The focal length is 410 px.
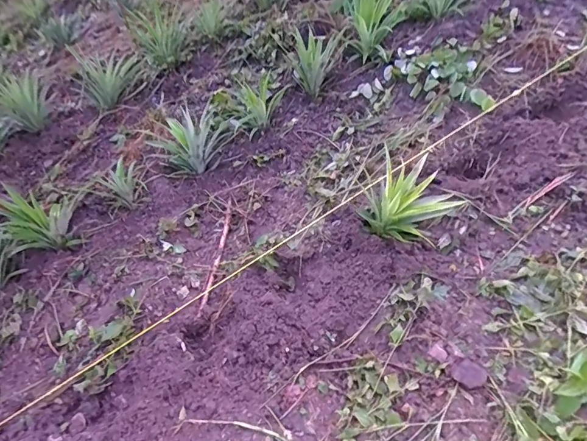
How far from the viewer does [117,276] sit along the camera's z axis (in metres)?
1.590

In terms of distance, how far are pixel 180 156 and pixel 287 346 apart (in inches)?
39.84

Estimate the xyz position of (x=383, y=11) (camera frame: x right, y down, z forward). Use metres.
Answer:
(0.441, -1.021, 1.986)

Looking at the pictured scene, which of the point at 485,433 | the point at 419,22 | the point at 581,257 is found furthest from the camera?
the point at 419,22

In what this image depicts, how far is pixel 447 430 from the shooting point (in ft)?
3.679

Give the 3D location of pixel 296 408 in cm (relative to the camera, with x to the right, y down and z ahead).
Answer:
(1.0, 57.3, 124.1)

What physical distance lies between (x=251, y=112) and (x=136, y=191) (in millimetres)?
647

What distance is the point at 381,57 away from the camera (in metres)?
1.966

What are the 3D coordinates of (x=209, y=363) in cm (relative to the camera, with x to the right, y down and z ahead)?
(-28.5, 48.5, 137.8)

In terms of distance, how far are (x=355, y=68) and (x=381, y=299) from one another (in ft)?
4.012

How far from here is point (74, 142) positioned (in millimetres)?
2060

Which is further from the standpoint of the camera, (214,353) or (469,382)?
(214,353)

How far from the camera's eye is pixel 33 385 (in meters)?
1.382

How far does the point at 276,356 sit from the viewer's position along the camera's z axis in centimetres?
131.1

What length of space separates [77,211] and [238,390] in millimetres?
1100

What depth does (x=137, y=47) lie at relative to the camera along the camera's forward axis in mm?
2525

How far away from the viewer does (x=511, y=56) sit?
1716 mm

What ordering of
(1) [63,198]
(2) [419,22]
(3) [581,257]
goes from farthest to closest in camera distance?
(2) [419,22] → (1) [63,198] → (3) [581,257]

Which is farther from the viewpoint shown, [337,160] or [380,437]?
[337,160]

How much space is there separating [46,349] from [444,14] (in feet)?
7.372

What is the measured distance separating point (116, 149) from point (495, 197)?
69.90 inches

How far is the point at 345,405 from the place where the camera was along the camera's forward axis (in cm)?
122.7

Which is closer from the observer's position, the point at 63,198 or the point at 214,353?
the point at 214,353
